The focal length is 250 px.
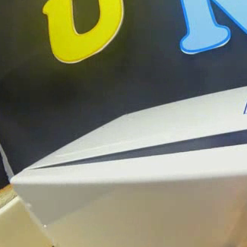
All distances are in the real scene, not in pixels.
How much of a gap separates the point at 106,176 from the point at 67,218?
87 mm

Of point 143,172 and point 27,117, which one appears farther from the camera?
point 27,117

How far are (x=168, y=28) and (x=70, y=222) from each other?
493 mm

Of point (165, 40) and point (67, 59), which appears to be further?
point (67, 59)

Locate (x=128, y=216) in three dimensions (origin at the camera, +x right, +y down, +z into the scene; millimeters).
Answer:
(0, 68, 155)

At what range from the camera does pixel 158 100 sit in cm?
58.5

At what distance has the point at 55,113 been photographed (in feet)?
2.47

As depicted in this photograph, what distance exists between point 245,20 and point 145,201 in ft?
1.55

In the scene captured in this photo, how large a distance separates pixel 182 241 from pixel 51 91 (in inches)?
27.10

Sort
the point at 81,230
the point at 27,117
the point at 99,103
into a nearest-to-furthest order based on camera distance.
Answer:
the point at 81,230
the point at 99,103
the point at 27,117

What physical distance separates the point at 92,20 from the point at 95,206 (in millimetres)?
605

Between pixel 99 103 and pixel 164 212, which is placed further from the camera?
pixel 99 103

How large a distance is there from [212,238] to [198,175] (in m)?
0.05

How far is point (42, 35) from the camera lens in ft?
2.41

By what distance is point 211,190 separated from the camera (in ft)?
0.37

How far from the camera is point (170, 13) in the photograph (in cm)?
52.1

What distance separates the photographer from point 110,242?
0.18m

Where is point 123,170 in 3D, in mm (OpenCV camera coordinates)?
(-1, 31, 150)

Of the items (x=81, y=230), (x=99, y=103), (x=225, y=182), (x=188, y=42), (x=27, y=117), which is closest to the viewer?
(x=225, y=182)

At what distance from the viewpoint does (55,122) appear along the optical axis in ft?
2.49

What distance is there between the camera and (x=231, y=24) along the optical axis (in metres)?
0.45

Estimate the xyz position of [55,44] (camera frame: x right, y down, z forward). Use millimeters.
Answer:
(-227, -268, 708)

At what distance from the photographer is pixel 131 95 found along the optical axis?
2.030 feet
